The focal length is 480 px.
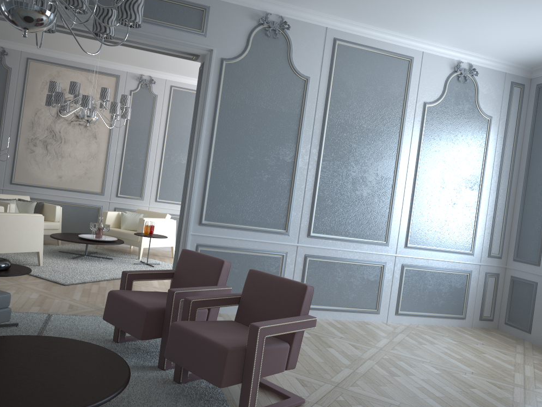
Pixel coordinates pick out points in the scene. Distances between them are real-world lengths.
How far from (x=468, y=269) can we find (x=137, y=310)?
357 cm

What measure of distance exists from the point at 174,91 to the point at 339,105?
3.87 metres

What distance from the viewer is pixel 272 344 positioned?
2421 millimetres

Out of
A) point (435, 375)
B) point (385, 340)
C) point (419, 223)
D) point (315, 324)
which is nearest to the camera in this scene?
point (315, 324)

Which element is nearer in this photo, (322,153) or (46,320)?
(46,320)

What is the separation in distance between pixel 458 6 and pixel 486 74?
136cm

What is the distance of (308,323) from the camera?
251cm

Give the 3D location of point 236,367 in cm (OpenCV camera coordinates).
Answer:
(-16, 75, 224)

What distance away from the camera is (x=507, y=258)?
5.10 meters

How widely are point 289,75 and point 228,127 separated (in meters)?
0.73

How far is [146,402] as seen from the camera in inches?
91.5

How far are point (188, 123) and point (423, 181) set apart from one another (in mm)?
4172

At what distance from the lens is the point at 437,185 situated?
189 inches

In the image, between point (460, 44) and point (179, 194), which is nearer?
point (460, 44)

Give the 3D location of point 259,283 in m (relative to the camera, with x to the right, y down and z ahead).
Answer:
(-0.07, 0.45, 2.77)

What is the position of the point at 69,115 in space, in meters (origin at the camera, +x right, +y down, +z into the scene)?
(-2.98, -1.31, 7.14)

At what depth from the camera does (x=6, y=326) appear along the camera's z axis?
10.1 feet

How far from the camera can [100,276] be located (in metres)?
4.99

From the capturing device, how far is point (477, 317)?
16.5 feet

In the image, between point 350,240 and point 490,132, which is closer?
point 350,240

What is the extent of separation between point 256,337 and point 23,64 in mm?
6410

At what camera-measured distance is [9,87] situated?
22.6 feet

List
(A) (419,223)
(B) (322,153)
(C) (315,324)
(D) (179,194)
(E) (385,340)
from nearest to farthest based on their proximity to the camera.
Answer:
(C) (315,324) < (E) (385,340) < (B) (322,153) < (A) (419,223) < (D) (179,194)
